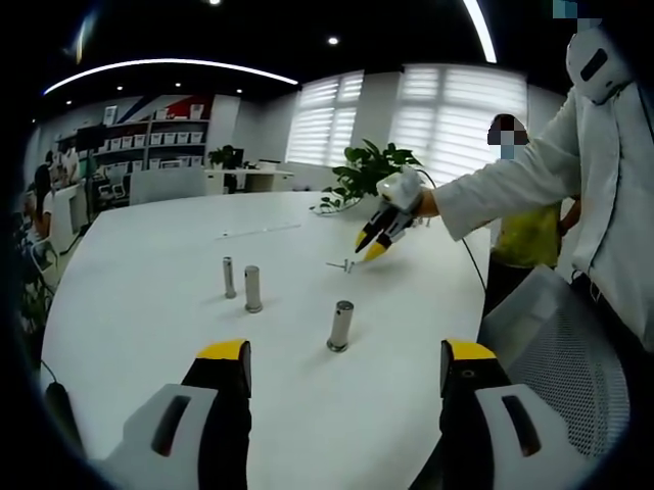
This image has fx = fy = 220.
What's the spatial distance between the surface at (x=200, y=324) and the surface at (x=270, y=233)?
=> 378 mm
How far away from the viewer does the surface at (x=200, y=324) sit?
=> 223 mm
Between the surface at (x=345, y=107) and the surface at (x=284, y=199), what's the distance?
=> 2783 mm
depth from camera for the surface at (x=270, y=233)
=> 574 mm
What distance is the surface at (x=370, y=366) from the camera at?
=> 222 mm
